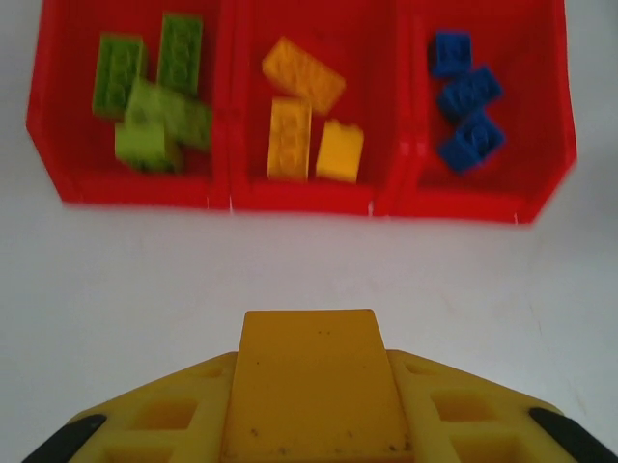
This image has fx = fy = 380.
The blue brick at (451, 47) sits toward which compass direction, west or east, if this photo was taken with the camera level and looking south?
West.
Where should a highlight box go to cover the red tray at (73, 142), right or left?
Left.
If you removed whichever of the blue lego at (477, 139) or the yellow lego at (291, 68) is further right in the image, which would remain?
The yellow lego.
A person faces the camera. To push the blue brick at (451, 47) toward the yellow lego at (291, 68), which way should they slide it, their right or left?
Right.
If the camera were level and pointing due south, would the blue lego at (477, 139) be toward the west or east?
West.
